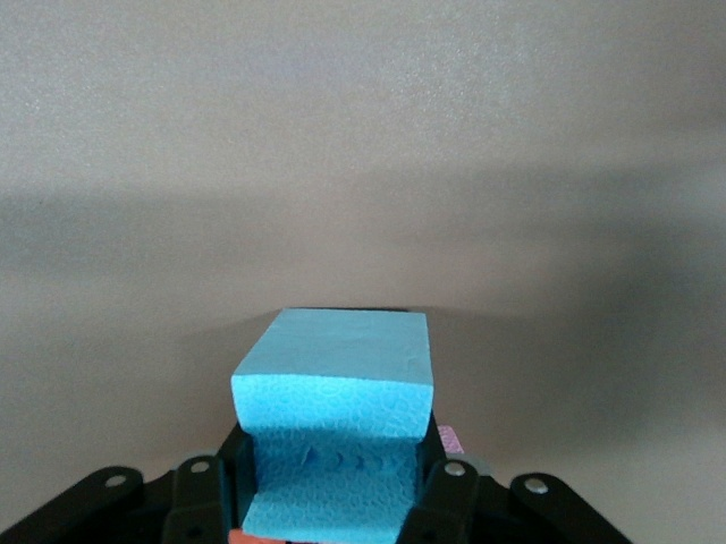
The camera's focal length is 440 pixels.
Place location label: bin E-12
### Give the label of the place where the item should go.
Bin E-12

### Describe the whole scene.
A black gripper holds a light blue, foam-like block with a bumpy texture on its front. Small parts of something pink and something orange-red show from behind and below it. The background is a plain, slightly shiny grey surface with soft shadows.

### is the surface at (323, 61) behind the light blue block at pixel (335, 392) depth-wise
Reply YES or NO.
YES

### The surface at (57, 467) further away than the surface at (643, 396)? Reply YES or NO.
NO

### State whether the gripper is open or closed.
Closed around an object

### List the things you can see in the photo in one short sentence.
A light blue block, black gripper fingers, small bits of something pink and something orange-red, and a plain grey surface.

